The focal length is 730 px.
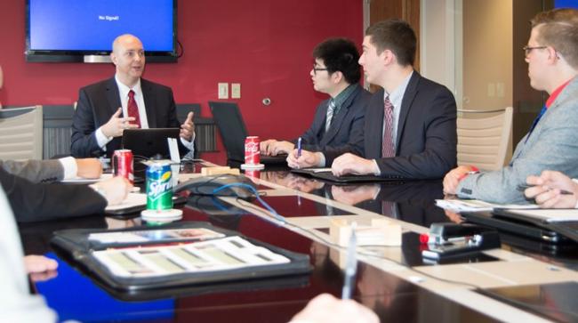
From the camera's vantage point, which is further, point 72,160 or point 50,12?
point 50,12

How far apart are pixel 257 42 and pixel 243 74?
0.29 metres

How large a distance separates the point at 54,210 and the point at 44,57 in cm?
391

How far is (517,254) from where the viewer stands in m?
1.30

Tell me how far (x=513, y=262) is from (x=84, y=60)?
183 inches

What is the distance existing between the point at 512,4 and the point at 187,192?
3.94 metres

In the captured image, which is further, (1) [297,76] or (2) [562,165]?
(1) [297,76]

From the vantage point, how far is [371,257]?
1.27 m

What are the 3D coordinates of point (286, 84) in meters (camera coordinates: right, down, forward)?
(-0.02, -0.65, 6.07)

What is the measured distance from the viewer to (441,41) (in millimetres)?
5730

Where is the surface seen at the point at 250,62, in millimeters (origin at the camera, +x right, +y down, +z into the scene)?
(-318, -811, 5965)

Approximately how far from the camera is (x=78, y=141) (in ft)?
13.5

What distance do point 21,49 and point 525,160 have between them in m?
4.29

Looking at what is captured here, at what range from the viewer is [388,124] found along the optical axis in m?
3.09

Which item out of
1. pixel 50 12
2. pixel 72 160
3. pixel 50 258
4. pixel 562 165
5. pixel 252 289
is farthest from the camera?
pixel 50 12

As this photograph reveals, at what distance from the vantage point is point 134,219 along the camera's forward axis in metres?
1.75

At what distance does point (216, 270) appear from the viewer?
1066 millimetres

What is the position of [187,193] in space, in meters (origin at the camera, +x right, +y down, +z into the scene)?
(-0.32, 0.10, 2.25)

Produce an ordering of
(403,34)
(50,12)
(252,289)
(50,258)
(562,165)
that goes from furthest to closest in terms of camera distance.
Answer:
(50,12) > (403,34) > (562,165) > (50,258) > (252,289)

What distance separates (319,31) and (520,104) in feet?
5.84

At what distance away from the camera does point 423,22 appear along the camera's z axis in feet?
19.2

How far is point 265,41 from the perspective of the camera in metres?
6.00

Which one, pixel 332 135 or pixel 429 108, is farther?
pixel 332 135
